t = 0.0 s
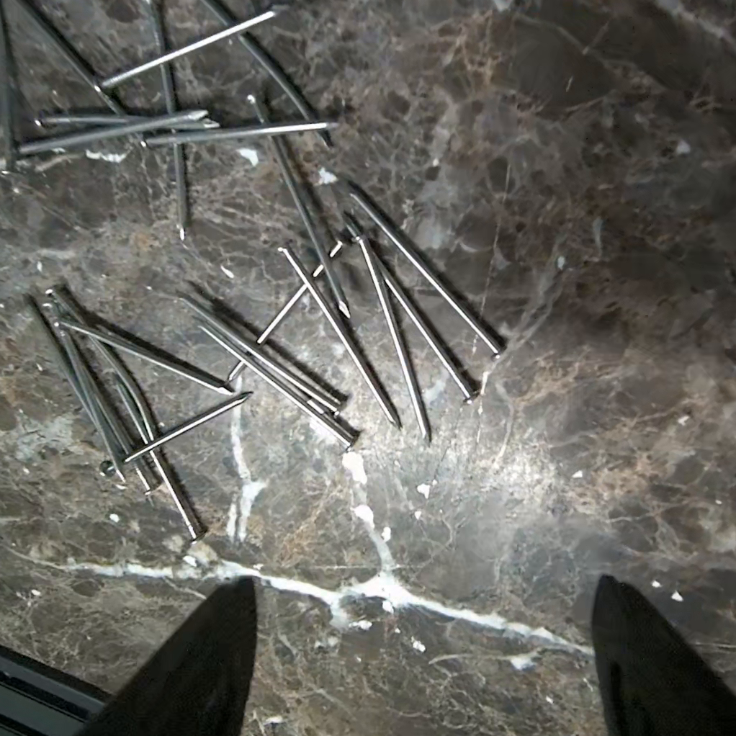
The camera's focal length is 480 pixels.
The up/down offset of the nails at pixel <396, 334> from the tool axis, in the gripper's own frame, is 0.3 inches up.
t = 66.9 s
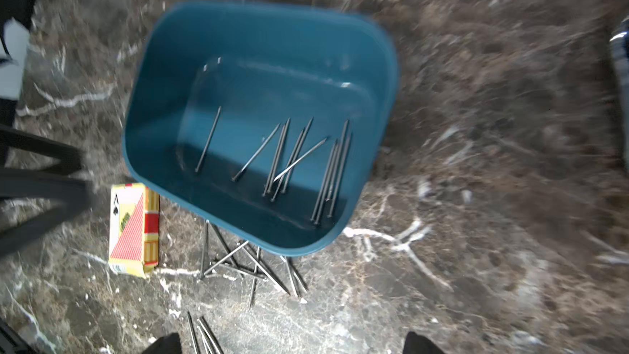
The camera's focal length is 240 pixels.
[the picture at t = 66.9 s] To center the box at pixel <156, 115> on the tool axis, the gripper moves 5.9 inches left and 2.1 inches up.
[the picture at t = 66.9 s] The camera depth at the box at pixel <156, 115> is 10.5 inches.
